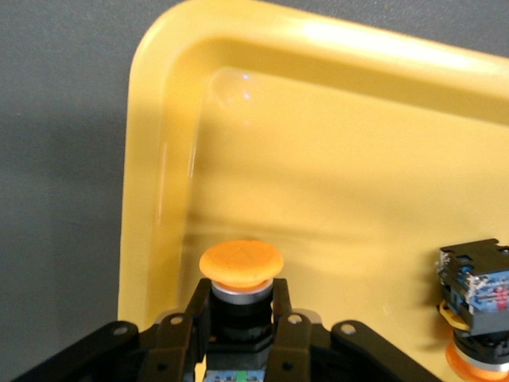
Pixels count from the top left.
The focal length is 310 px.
<question>Actual length of the yellow-capped button seen at 241,266, please. Answer in cm. Reply in plain English.</question>
<answer>The estimate for the length of the yellow-capped button seen at 241,266 is 4.0 cm.</answer>
<question>Please report the distance between the lens and the yellow-capped button seen at 241,266. Answer in cm. Reply in plain English.</question>
<answer>Measured from the camera, the yellow-capped button seen at 241,266 is 14.3 cm away.</answer>
